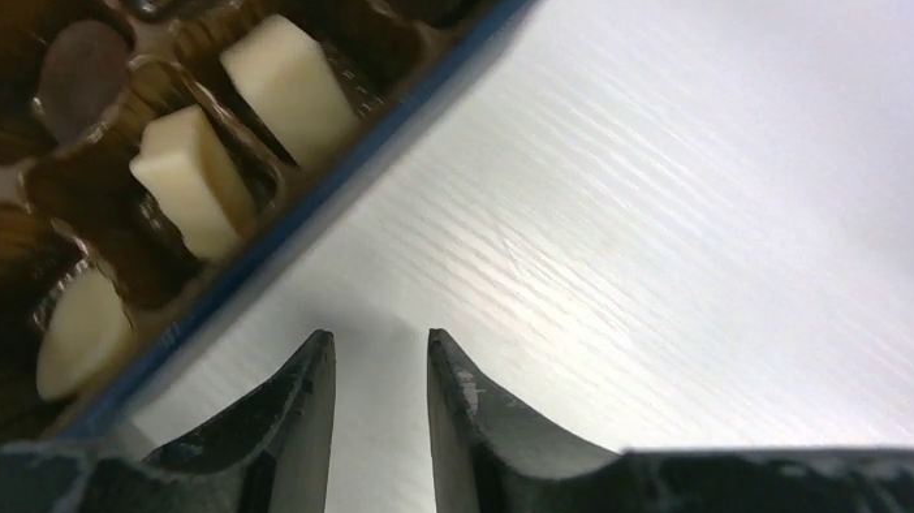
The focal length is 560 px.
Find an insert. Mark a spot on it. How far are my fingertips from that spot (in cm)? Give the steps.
Where the fingertips would meet: at (380, 342), depth ~ 14.9 cm
Insert: at (276, 67), depth ~ 12.3 cm
Forward = object depth - fingertip depth = 12.3 - 14.9 = -2.6 cm
Right of the fingertips ~ -2.2 cm
Down from the fingertips ~ -6.3 cm
Total distance = sqrt(forward**2 + right**2 + down**2) = sqrt((-2.6)**2 + (-2.2)**2 + (-6.3)**2) = 7.2 cm
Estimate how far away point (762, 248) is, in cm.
17.2
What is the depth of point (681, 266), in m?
0.171
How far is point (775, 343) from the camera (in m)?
0.172
